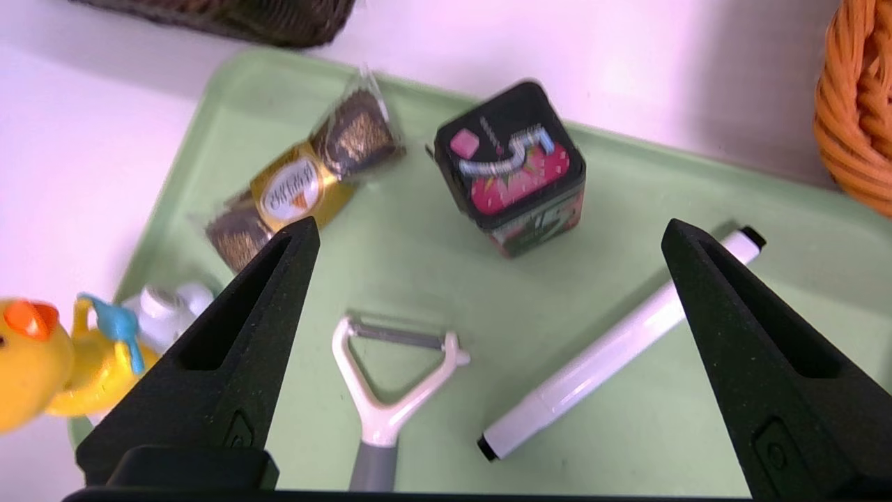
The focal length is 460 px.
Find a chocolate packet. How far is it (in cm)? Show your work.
Pixel: (302, 187)
Edges: (225, 261), (386, 108)
Apparent span = sqrt((386 - 225)**2 + (261 - 108)**2) = 222 px
Physical span ~ 11.5 cm
Depth = focal length * physical span / apparent span = 460 * 11.5 / 222 = 23.8 cm
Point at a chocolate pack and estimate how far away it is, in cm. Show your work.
Pixel: (506, 154)
Edges: (456, 204), (570, 141)
Apparent span = sqrt((570 - 456)**2 + (204 - 141)**2) = 130 px
Physical span ~ 4.3 cm
Depth = focal length * physical span / apparent span = 460 * 4.3 / 130 = 15.2 cm
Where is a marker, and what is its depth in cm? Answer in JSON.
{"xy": [658, 314], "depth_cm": 19.3}
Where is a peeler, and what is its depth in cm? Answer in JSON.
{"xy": [382, 417], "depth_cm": 21.8}
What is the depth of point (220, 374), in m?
0.077
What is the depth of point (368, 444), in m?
0.215
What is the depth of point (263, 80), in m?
0.284
